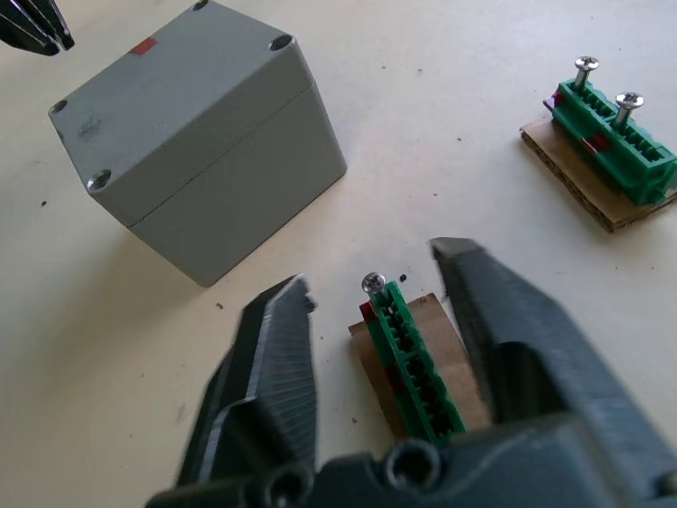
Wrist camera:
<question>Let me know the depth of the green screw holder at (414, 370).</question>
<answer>0.101 meters</answer>
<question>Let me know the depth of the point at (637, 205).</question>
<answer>0.123 meters</answer>
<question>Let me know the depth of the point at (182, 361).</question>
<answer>0.148 meters</answer>
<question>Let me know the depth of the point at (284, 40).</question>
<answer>0.130 meters</answer>
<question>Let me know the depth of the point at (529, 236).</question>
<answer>0.130 meters</answer>
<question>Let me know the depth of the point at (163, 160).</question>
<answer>0.120 meters</answer>
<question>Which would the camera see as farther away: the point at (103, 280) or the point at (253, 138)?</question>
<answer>the point at (103, 280)</answer>
